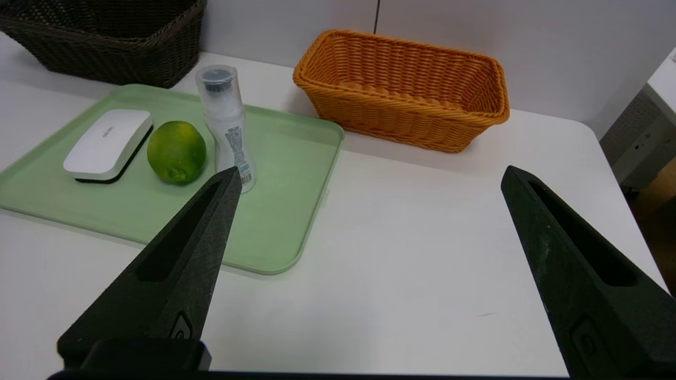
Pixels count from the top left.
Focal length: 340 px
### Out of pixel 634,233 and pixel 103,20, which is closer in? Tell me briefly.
Comparing pixel 634,233 and pixel 103,20, the smaller distance from the camera belongs to pixel 634,233.

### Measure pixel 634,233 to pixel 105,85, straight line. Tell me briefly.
Between pixel 634,233 and pixel 105,85, the distance is 81.1cm.

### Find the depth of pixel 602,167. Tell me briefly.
The z-distance from the camera to pixel 602,167 is 50.8cm.

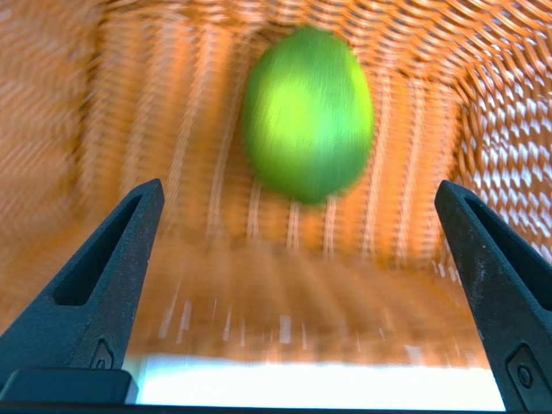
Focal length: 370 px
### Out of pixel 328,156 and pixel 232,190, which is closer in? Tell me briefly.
Comparing pixel 328,156 and pixel 232,190, the smaller distance from the camera belongs to pixel 328,156.

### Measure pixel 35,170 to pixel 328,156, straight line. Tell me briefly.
Between pixel 35,170 and pixel 328,156, the distance is 13.7cm.

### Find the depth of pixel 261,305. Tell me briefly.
The z-distance from the camera to pixel 261,305 is 16.7cm.

